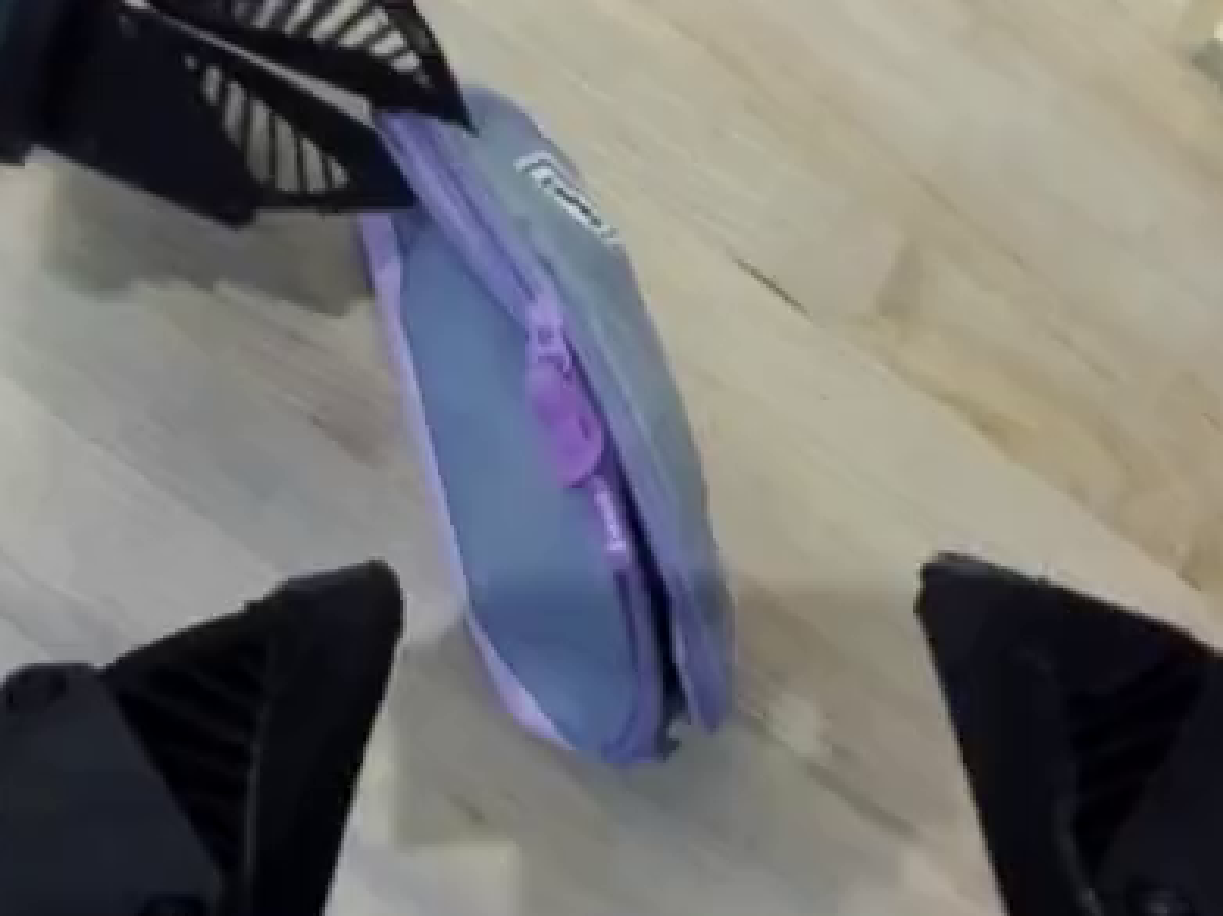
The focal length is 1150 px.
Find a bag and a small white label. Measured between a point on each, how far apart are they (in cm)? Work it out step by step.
Bag: pixel (545, 398), depth ≈ 30.0 cm
Small white label: pixel (545, 170), depth ≈ 35.0 cm
Difference across the image ≈ 7.5 cm
Depth difference = 35.0 − 30.0 = 5.0 cm
Total distance = √(difference across the image² + depth difference²) = √(7.5² + 5.0²) = 9.0 cm
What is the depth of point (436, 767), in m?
0.390
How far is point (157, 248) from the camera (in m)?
0.394
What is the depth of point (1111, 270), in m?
0.427
